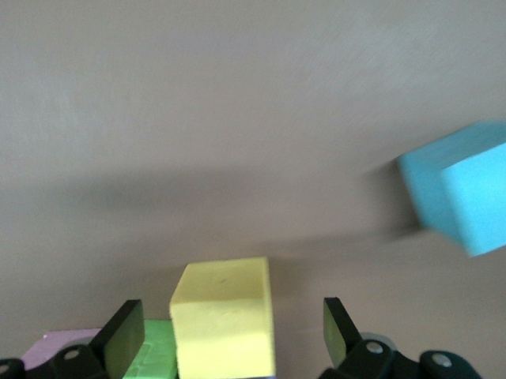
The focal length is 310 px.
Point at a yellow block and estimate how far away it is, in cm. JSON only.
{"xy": [220, 307], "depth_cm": 18.4}
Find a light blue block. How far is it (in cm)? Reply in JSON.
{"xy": [454, 175], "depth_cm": 17.5}
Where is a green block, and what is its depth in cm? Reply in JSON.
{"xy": [153, 362], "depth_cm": 21.0}
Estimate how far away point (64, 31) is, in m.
0.214
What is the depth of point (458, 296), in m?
0.251
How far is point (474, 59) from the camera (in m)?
0.213
